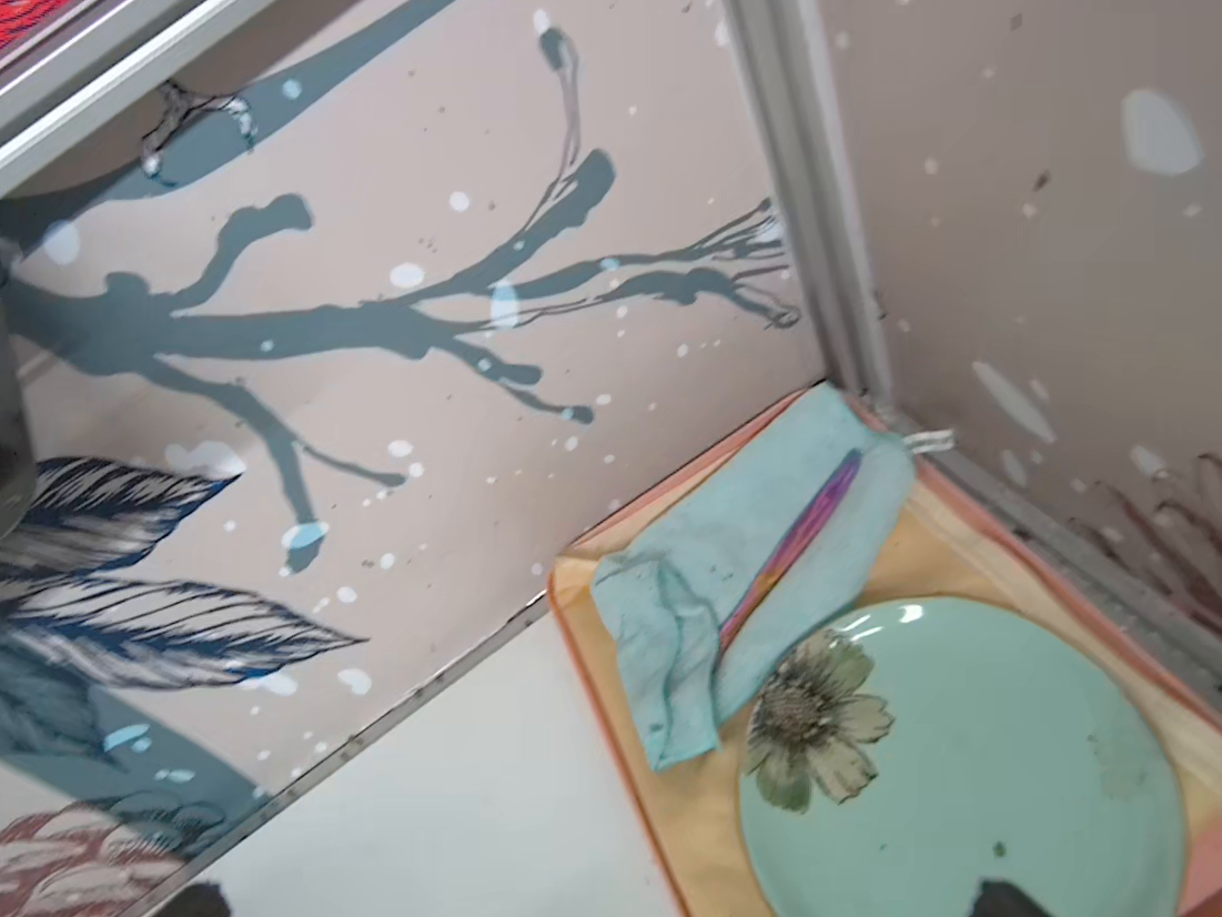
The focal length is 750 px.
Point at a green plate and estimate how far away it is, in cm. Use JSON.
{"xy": [953, 758], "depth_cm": 38.4}
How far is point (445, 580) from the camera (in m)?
0.58
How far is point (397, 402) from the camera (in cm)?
49.5
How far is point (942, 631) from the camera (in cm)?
41.7
